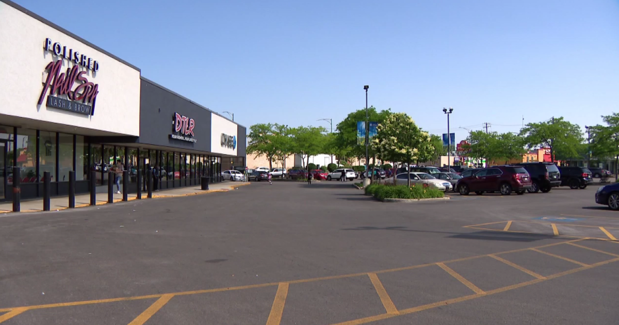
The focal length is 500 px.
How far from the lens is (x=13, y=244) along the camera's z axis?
9.96 m

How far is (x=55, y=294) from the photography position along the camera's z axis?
6.43 meters

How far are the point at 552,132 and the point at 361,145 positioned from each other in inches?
1045

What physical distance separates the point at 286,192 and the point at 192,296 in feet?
87.9

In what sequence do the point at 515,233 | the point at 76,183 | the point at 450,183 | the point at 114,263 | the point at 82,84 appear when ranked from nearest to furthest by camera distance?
the point at 114,263
the point at 515,233
the point at 82,84
the point at 76,183
the point at 450,183

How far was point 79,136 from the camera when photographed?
2495 centimetres

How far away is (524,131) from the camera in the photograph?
192ft

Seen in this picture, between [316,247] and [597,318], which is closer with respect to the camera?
[597,318]

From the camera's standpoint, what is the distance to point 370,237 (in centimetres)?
1164

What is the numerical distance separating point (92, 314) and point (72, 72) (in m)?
16.2

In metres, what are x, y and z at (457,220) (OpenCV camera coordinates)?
(4.60, 1.78, 15.39)

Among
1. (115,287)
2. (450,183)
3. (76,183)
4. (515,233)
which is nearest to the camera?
(115,287)

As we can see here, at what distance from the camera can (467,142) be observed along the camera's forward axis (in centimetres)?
7712

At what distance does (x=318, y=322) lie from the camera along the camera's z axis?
17.6ft

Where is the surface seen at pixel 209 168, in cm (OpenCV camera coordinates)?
(-973, 58, 4838)

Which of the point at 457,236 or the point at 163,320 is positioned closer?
the point at 163,320

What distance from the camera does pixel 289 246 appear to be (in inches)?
403

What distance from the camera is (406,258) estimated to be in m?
8.94

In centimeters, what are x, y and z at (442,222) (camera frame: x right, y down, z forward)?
(394, 178, 1467)

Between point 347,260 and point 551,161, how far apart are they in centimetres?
5812

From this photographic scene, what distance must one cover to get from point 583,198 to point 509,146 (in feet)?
147

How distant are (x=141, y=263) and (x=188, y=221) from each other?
659 cm

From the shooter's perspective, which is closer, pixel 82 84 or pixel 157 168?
pixel 82 84
